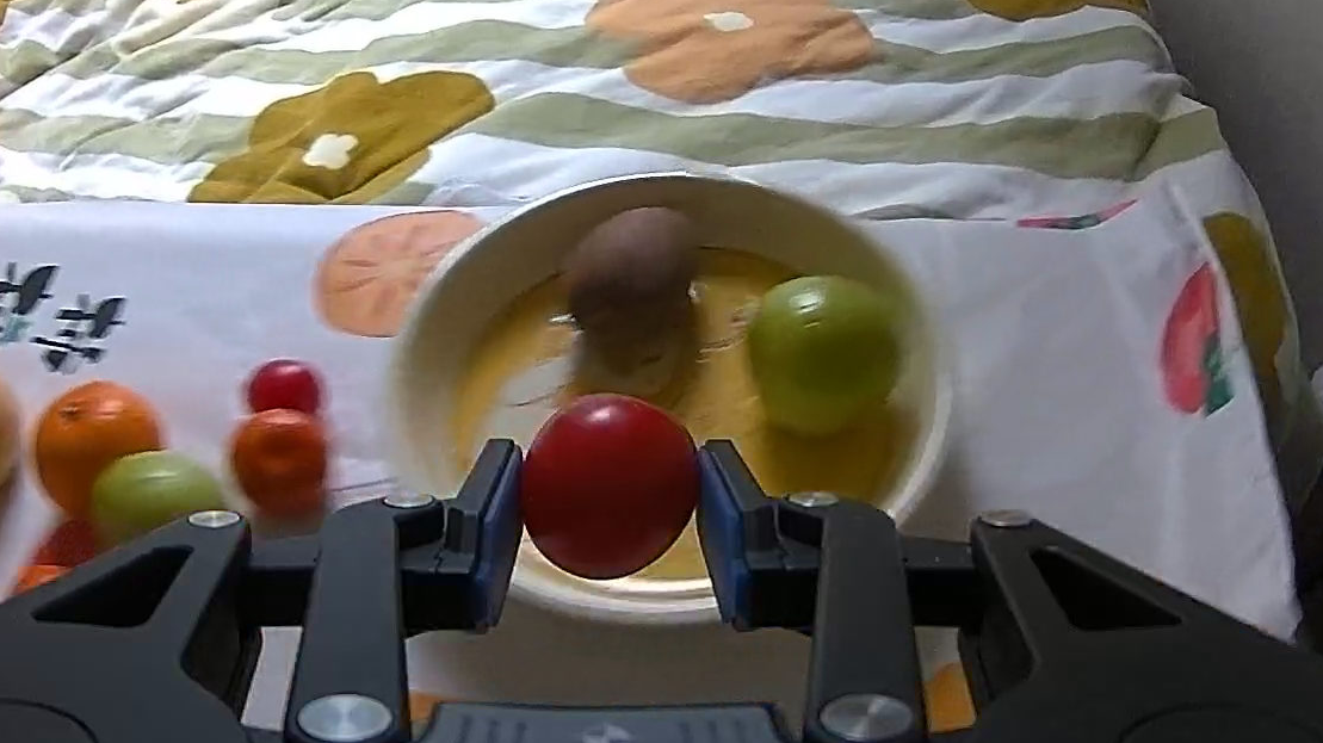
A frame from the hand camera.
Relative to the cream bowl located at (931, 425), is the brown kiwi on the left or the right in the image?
left
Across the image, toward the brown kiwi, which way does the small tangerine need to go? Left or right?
right
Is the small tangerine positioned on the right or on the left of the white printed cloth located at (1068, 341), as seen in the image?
left
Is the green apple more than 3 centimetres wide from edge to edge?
yes
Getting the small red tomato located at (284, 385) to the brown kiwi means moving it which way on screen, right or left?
right
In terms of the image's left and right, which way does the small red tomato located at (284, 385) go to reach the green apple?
right
